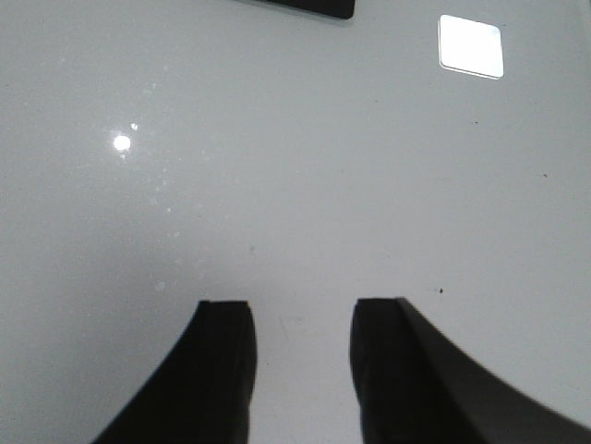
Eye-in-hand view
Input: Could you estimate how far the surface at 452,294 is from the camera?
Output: 14.0 in
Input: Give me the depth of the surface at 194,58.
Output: 15.9 in
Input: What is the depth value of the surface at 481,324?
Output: 13.8 in
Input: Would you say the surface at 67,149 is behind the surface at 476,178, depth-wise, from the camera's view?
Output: no
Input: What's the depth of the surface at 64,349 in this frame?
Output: 11.6 in
